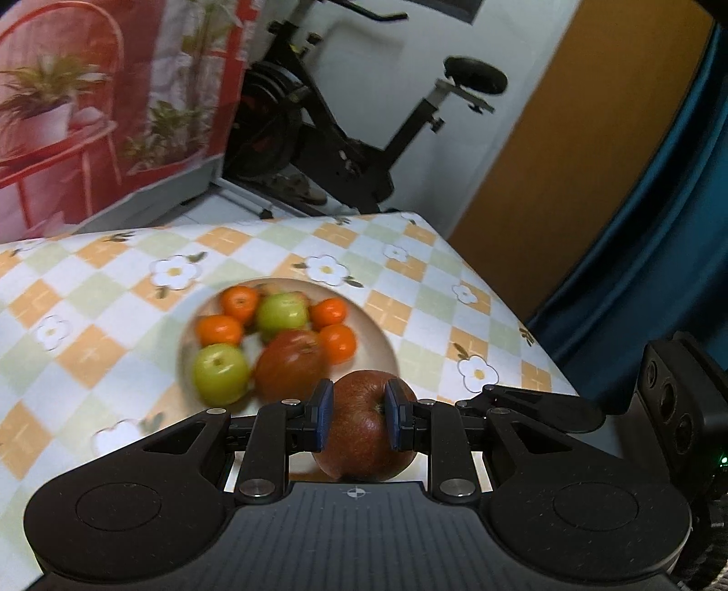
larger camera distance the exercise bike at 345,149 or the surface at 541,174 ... the exercise bike at 345,149
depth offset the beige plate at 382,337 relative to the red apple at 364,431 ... 189 mm
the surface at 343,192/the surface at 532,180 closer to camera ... the surface at 532,180
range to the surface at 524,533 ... 43 mm
